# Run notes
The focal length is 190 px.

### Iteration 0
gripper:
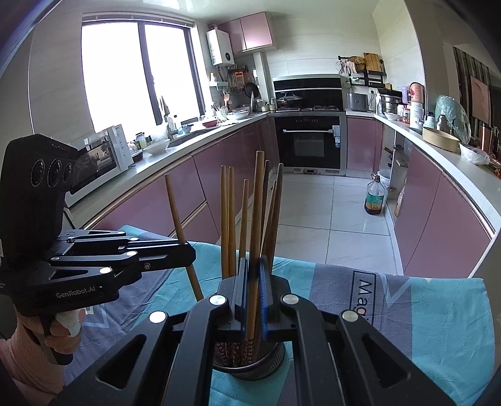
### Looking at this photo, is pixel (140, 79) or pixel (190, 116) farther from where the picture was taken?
Pixel (190, 116).

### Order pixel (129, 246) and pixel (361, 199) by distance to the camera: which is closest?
Pixel (129, 246).

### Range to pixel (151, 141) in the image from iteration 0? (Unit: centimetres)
Approx. 130 cm.

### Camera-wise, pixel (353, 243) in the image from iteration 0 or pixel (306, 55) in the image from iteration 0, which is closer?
Pixel (353, 243) in the image from iteration 0.


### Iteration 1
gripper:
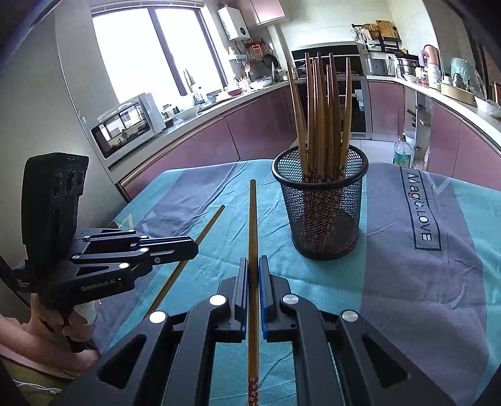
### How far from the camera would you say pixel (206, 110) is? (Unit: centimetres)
Approx. 103 cm.

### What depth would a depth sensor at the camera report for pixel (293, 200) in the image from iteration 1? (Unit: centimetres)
Approx. 16 cm.

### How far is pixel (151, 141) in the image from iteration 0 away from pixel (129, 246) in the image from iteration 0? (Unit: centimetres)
Approx. 152 cm.

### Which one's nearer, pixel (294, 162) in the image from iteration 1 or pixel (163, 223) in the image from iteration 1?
Pixel (294, 162) in the image from iteration 1.

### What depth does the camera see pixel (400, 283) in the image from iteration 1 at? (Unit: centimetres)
Approx. 13 cm.

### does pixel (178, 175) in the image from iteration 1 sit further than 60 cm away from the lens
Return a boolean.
False

